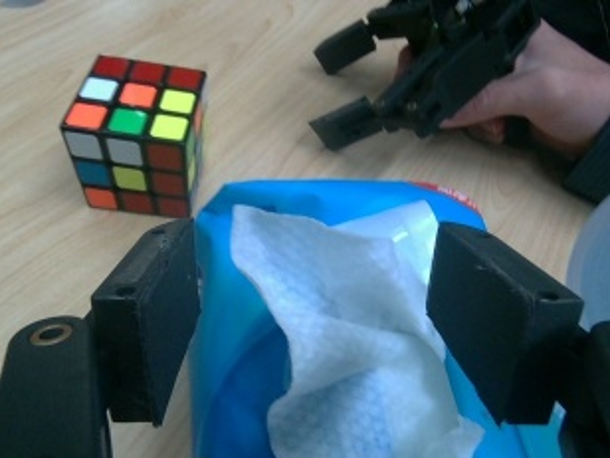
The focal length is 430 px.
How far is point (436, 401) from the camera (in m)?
0.130
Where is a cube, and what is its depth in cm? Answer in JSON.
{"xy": [137, 135], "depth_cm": 18.8}
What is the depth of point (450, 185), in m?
0.276
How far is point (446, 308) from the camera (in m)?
0.095
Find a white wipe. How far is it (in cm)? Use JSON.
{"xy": [351, 328], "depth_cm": 12.4}
